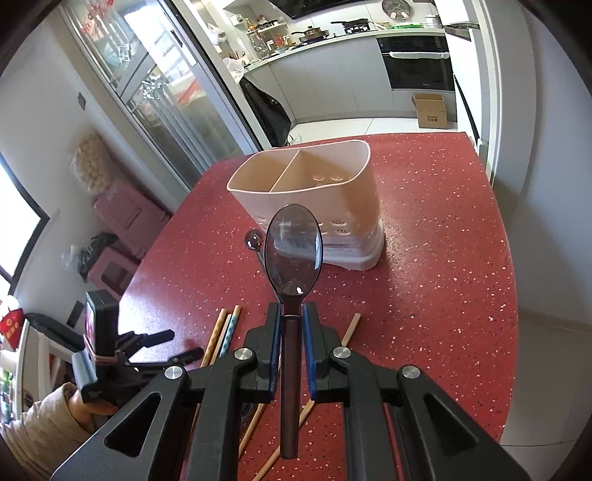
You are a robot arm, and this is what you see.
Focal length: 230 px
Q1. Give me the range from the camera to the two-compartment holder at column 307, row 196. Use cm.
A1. roughly 19.4 cm

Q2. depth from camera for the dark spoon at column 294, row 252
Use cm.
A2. roughly 13.1 cm

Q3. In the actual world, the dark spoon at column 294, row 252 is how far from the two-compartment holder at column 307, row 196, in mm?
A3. roughly 81 mm

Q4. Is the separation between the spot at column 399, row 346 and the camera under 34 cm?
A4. yes

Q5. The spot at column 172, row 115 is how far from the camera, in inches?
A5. roughly 27.2 in

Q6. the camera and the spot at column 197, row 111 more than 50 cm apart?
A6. yes

